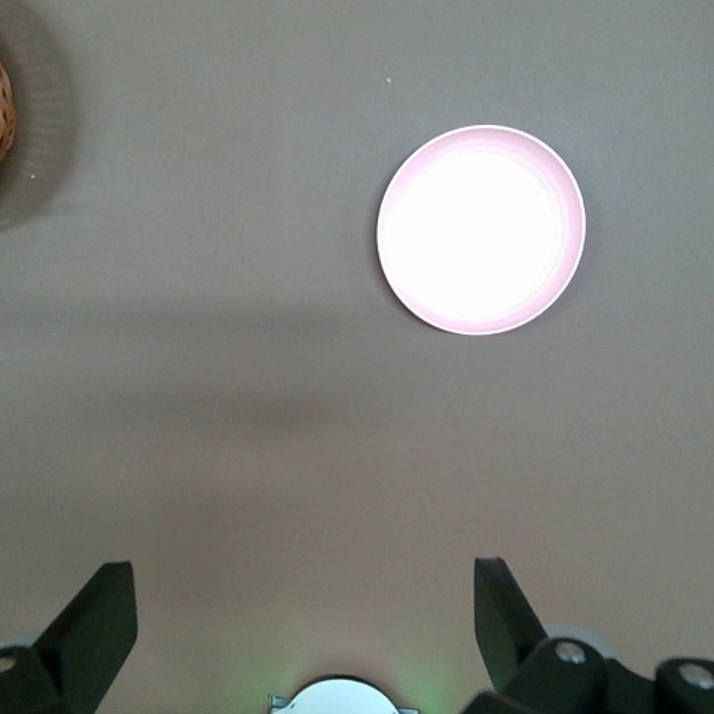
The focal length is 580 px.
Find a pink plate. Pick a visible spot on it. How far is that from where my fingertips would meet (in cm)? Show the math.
Where the fingertips would meet: pixel (304, 569), depth: about 16.4 cm
Pink plate: pixel (482, 219), depth: about 55.9 cm
Ahead = object depth - fingertip depth = 55.9 - 16.4 = 39.5 cm
Right of the fingertips: about 14.7 cm
Down from the fingertips: about -19.6 cm
Distance = sqrt(ahead^2 + right^2 + down^2) = sqrt(39.5^2 + 14.7^2 + (-19.6)^2) = 46.5 cm
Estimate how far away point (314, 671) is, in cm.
68.5
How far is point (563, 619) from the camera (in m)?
0.649
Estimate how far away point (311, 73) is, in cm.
55.0
